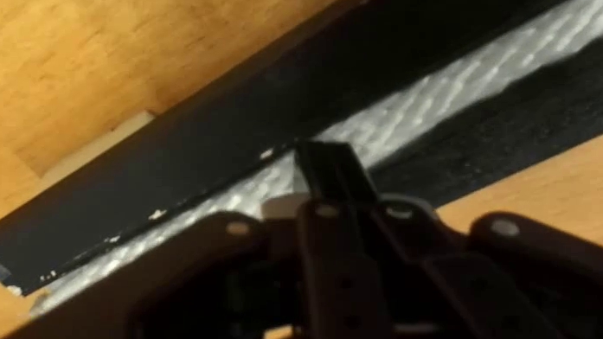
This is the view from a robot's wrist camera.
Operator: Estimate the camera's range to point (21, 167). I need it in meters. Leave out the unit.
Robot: 0.266
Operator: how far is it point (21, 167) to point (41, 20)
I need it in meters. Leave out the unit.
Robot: 0.074
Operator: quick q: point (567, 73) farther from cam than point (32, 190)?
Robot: no
